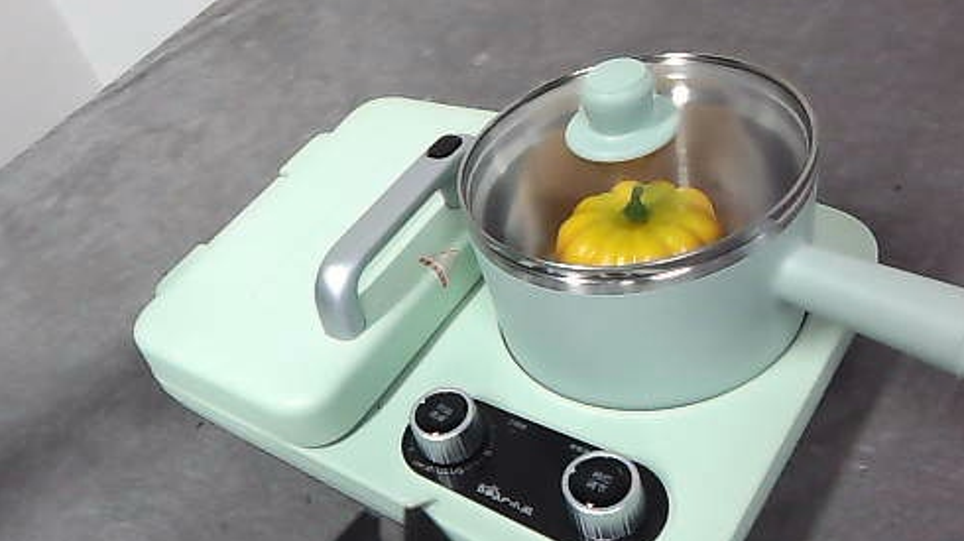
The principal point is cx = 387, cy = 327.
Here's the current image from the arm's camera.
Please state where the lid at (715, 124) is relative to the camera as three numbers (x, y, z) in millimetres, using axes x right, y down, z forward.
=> 156, -97, 425
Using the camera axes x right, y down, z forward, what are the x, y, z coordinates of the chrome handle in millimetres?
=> -23, -4, 453
